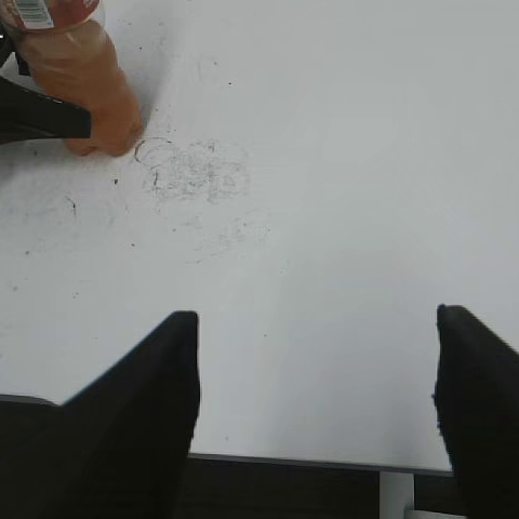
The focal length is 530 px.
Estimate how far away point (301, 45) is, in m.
0.477
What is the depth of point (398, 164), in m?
0.408
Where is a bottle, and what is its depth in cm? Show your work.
Position in the image: (65, 45)
Edges: (41, 86), (113, 48)
Apparent size = √((113 − 41)² + (86 − 48)²) = 81 px
Actual size ≈ 5.0 cm
Distance from the camera = focal length × actual size / apparent size = 530 × 5.0 / 81 = 32.7 cm
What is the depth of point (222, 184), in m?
0.391
